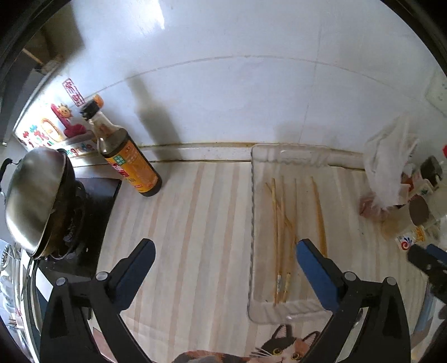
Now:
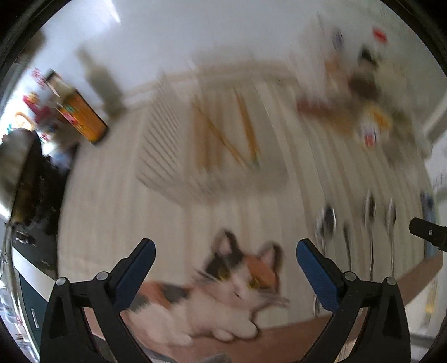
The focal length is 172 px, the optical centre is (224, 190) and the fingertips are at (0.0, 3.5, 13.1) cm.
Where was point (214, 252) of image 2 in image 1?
[272, 336]
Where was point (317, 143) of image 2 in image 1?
[367, 250]
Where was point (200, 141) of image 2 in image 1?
[276, 239]
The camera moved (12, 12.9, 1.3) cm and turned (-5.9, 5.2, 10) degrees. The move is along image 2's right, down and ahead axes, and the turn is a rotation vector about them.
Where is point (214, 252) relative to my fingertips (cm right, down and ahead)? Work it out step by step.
In image 1: (272, 336)
Lens distortion: too large to triangulate
Depth by eye ~ 22.7 cm
Right of the camera ~ -1.5 cm
Down from the camera ~ 8.7 cm
Offset = (right, down, depth) - fingertips = (-1.5, 8.7, 22.7) - (0.0, 3.5, 13.1) = (-1.5, 5.2, 9.6) cm
Would closing now pinch that exact spot? no
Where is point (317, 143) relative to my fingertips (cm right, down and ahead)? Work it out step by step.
In image 1: (367, 250)
Lens distortion: too large to triangulate
Depth by eye ~ 26.6 cm
Right of the camera ~ 16.5 cm
Down from the camera ~ -8.3 cm
Offset = (right, down, depth) - fingertips = (16.5, -8.3, 26.6) - (0.0, 3.5, 13.1) = (16.5, -11.8, 13.5) cm
Would closing now pinch that exact spot? no
